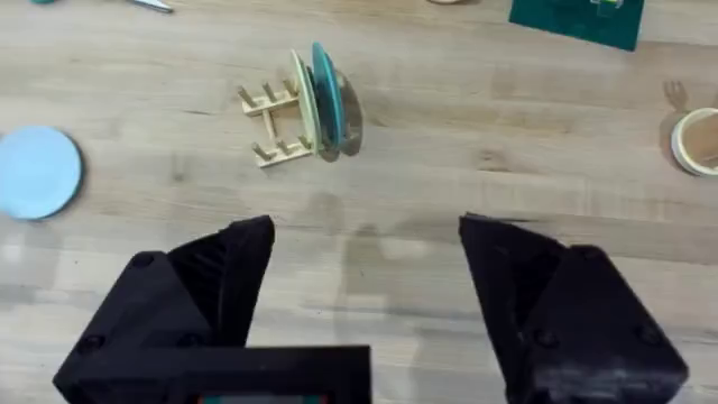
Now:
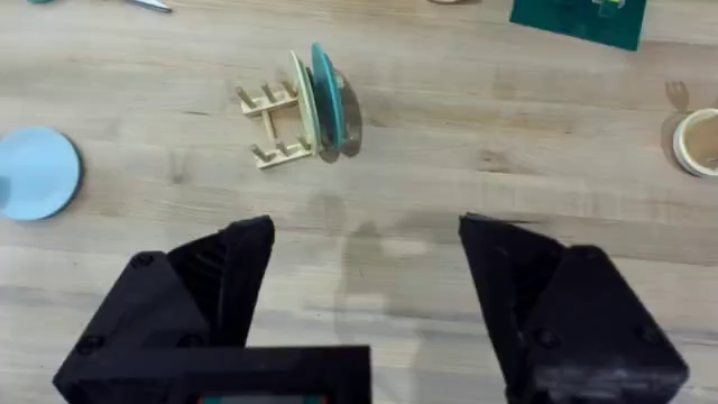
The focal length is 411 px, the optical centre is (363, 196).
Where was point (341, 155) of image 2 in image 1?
[341, 154]
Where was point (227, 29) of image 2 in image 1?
[228, 29]
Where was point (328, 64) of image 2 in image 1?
[328, 63]
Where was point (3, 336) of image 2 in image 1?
[3, 335]
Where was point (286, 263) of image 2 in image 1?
[286, 262]
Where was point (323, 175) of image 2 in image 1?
[324, 174]
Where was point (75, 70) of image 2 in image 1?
[77, 69]
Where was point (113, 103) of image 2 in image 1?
[115, 103]
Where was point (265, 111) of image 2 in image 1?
[266, 110]
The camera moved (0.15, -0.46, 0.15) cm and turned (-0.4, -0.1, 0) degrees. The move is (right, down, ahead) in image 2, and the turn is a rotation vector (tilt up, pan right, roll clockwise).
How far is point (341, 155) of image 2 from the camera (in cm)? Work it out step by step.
Match in image 1: (341, 154)
Lens distortion: small
Without the rotation = (341, 154) rotated by (0.4, 0.1, 0) degrees = (342, 151)
Parallax in y = 151 - 155 = -4 px, too small to triangulate
Depth by eye ≈ 50.1 cm
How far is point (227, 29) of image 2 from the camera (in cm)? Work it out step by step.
Match in image 1: (228, 29)
Lens distortion: small
Without the rotation = (228, 29) rotated by (0.4, 0.1, 0) degrees = (228, 26)
Parallax in y = 26 - 29 = -3 px, too small to triangulate
Depth by eye ≈ 52.1 cm
